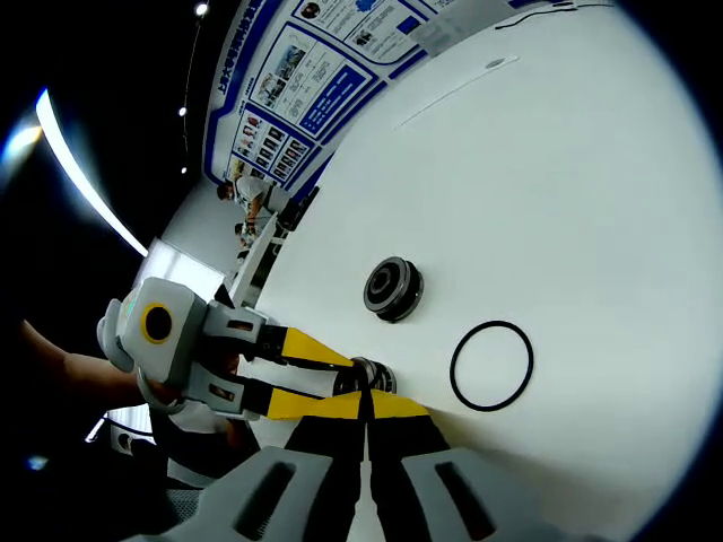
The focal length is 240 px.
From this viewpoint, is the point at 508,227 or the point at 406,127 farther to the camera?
the point at 406,127

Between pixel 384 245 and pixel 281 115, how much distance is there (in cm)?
291.7

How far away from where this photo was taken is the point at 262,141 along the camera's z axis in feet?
8.750

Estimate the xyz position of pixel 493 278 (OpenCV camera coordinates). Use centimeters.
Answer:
(6.8, 0.0, 11.5)

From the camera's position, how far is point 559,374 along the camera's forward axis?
2.61 inches

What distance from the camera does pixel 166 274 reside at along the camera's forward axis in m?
3.269

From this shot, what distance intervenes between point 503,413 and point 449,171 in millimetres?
195

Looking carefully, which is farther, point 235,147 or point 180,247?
point 180,247

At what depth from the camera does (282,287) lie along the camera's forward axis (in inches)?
17.81

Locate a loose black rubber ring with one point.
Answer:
(455, 384)

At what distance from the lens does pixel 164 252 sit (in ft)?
10.778

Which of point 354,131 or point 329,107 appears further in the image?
point 329,107

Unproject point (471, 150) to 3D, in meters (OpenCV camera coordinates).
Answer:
(0.096, -0.116, 0.179)

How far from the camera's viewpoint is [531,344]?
83mm

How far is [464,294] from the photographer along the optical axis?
4.97 inches

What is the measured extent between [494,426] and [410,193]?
8.36 inches

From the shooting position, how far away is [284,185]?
11.501 feet

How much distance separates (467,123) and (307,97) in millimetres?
2542
